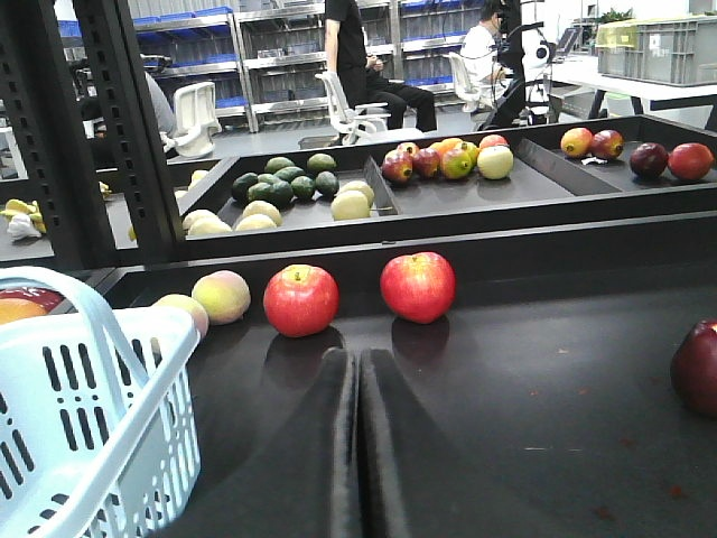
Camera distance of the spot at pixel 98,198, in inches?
about 34.7 in
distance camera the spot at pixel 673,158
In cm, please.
about 112.6 cm
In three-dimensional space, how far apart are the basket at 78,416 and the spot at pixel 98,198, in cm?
about 46.2 cm
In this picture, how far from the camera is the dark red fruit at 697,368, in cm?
about 47.7 cm
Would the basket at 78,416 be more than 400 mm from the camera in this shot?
yes
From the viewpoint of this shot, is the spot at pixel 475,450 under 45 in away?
yes
